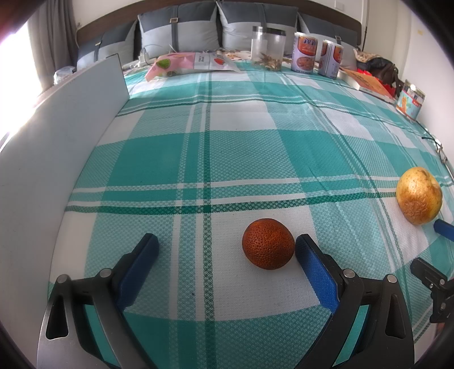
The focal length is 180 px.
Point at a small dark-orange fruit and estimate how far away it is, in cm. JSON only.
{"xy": [268, 247], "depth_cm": 9.0}
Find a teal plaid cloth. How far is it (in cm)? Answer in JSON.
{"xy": [227, 159], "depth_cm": 15.9}
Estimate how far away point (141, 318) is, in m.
0.079
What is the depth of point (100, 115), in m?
0.189
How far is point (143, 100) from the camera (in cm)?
25.6
